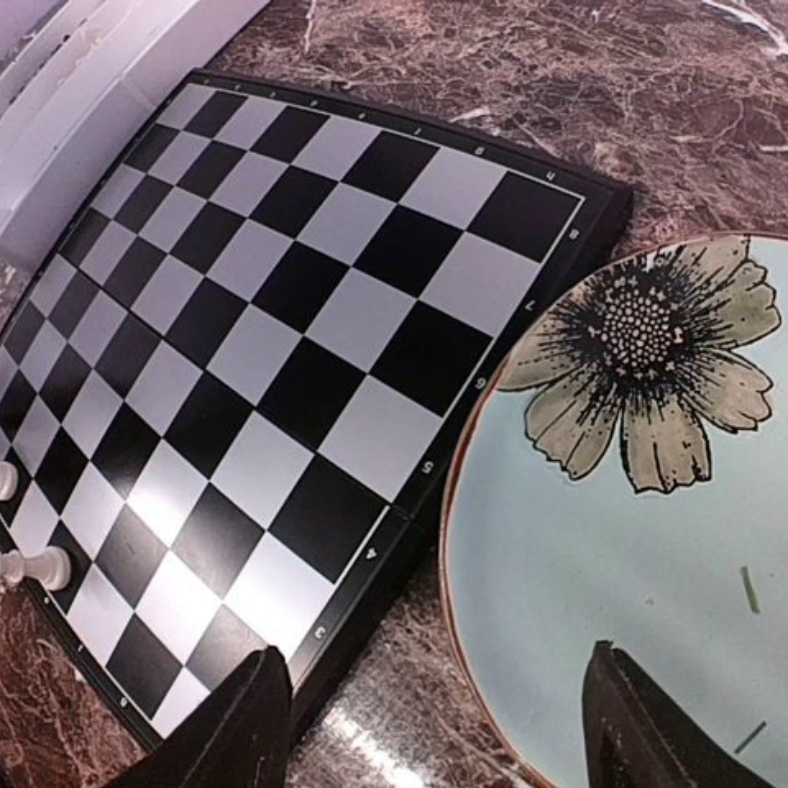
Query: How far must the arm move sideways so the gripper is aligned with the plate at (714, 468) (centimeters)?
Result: Right 8.7 cm.
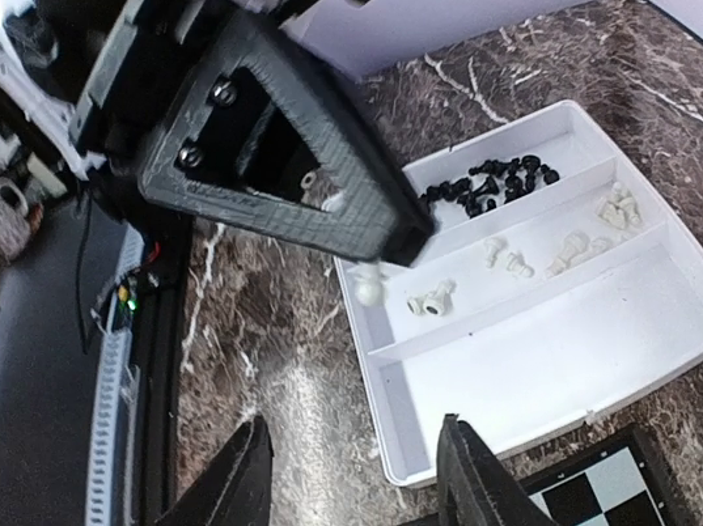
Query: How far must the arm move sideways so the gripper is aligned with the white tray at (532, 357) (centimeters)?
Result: Right 13.2 cm.
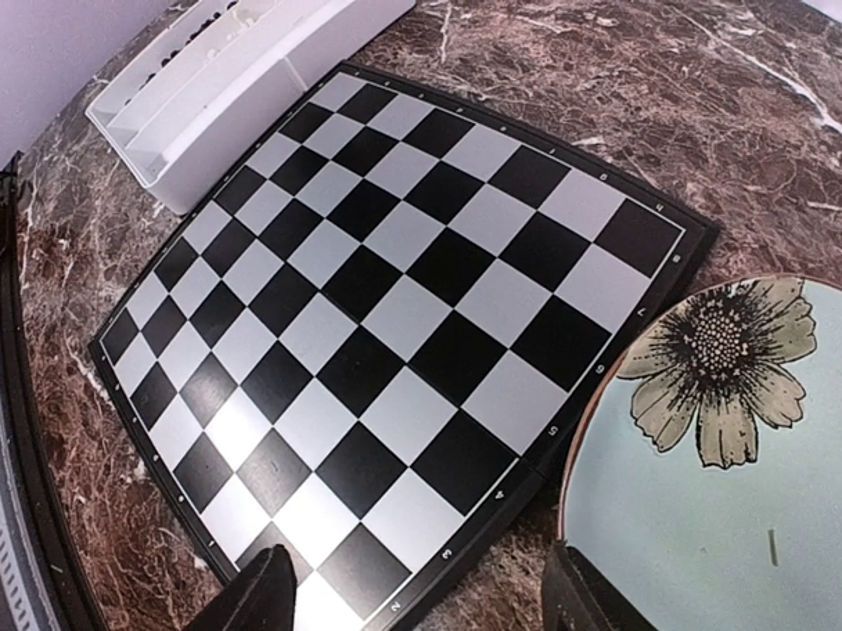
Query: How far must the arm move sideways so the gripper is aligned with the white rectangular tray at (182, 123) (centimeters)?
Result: Left 20.9 cm.
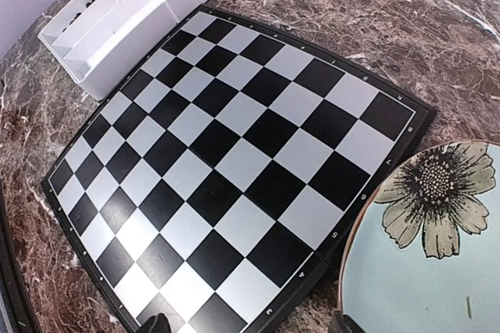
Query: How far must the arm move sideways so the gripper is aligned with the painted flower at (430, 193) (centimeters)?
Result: Right 12.4 cm.
